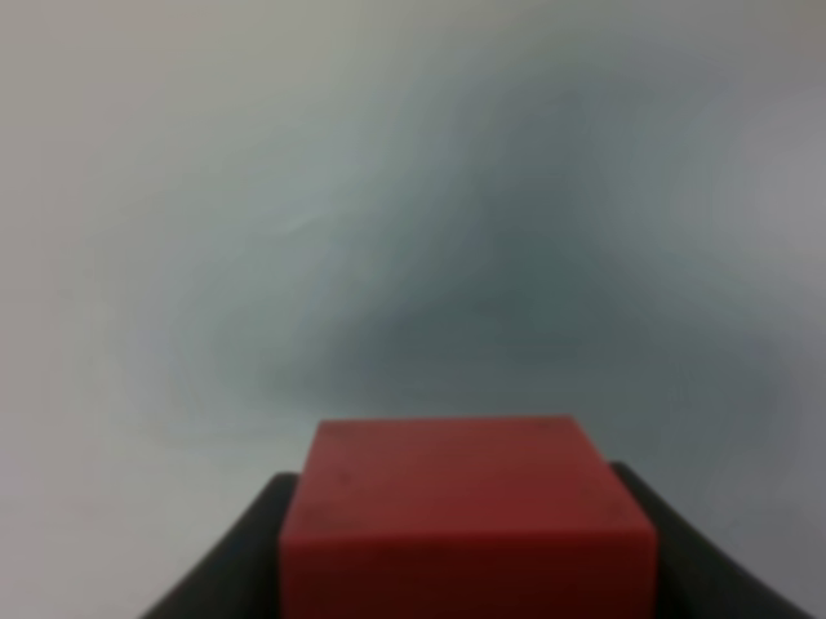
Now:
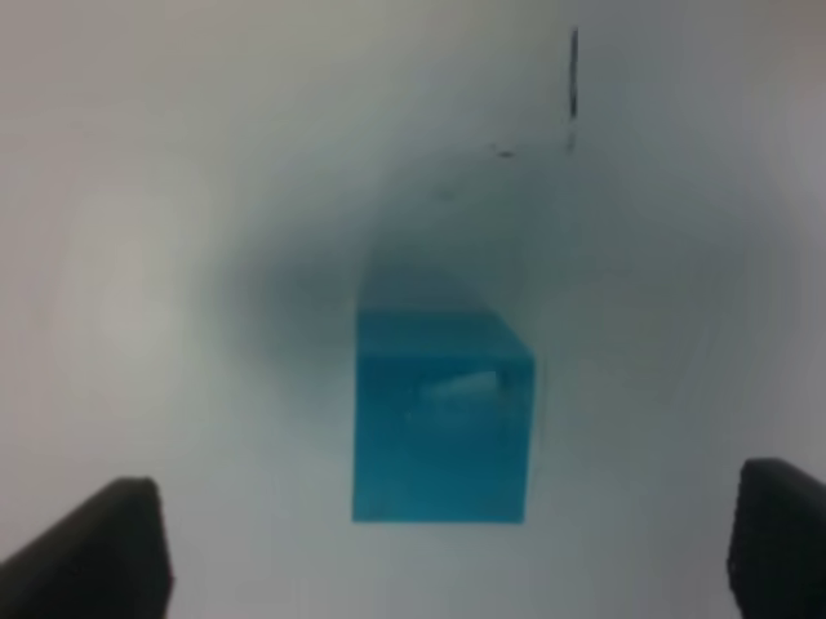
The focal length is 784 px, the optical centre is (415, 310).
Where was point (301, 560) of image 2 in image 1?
out of view
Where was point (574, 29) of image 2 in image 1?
out of view
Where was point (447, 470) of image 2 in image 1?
out of view
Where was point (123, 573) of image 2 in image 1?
on the gripper
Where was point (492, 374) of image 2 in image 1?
out of view
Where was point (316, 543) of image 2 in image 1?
out of view
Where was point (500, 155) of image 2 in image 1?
out of view
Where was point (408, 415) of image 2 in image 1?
out of view
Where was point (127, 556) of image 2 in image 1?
on the gripper
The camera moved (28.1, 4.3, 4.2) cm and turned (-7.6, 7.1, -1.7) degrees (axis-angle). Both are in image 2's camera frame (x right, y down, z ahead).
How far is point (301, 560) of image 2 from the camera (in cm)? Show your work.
In image 1: out of view, so can't triangulate
Estimated depth ≈ 21.7 cm
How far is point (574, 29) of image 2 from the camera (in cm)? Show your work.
In image 1: out of view, so can't triangulate
Estimated depth ≈ 20.0 cm
